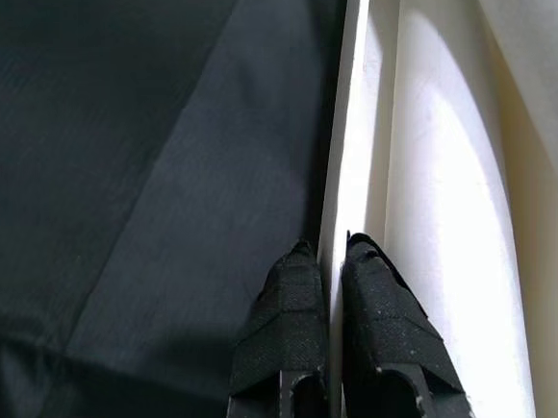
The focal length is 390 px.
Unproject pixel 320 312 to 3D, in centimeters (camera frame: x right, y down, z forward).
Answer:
(0.7, 1.8, 6.9)

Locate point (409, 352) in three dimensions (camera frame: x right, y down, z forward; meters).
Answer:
(0.021, 0.023, 0.061)

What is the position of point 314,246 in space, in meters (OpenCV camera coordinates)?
(0.011, 0.012, 0.119)

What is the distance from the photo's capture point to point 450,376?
0.192ft

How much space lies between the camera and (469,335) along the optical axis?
96mm

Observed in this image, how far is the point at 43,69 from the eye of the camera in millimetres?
127

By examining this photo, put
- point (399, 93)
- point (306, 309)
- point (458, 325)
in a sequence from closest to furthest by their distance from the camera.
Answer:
1. point (306, 309)
2. point (458, 325)
3. point (399, 93)

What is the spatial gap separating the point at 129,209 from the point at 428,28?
0.388ft

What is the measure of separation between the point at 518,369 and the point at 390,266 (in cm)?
4.7

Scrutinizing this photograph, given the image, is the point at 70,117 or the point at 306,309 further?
the point at 70,117

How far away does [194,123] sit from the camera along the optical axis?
0.128m

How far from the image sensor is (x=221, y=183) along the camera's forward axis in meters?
0.123

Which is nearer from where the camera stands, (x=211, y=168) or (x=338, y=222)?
(x=338, y=222)

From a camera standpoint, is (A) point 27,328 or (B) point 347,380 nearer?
(B) point 347,380

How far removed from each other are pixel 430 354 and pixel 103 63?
0.428 feet

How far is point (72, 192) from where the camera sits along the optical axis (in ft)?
0.372

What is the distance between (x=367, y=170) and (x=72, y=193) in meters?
0.088

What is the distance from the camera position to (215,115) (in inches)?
5.18

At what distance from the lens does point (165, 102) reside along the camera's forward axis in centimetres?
12.9

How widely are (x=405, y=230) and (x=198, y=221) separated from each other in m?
0.060

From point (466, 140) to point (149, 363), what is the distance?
110 mm

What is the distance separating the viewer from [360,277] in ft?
0.245

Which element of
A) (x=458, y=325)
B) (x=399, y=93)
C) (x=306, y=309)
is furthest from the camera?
(x=399, y=93)
